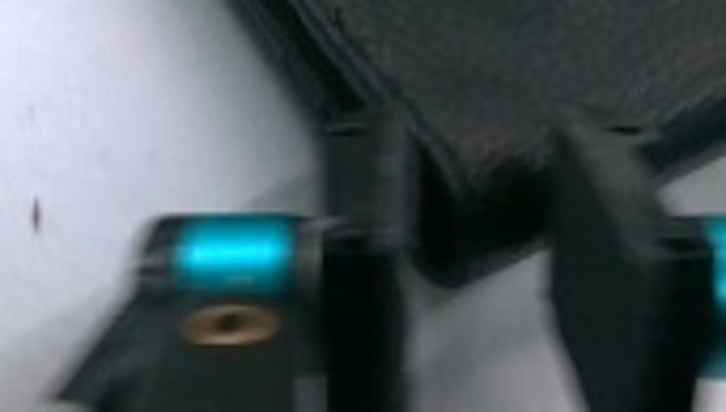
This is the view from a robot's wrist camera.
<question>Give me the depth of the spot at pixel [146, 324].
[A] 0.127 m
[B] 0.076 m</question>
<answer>[B] 0.076 m</answer>
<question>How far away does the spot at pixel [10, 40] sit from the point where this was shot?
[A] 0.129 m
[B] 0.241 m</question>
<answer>[A] 0.129 m</answer>
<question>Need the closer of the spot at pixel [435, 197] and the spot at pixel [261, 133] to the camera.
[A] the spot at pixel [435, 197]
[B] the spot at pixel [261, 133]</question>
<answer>[A] the spot at pixel [435, 197]</answer>
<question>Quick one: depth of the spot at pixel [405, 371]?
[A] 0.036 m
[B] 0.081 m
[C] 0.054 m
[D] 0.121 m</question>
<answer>[B] 0.081 m</answer>
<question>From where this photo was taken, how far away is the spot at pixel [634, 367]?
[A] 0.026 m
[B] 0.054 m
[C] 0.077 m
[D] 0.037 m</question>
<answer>[C] 0.077 m</answer>
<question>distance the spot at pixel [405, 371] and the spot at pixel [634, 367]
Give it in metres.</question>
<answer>0.019 m</answer>
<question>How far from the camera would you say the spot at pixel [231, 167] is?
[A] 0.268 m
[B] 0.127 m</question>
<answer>[B] 0.127 m</answer>
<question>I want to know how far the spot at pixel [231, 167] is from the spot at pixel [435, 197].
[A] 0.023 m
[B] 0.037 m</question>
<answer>[B] 0.037 m</answer>
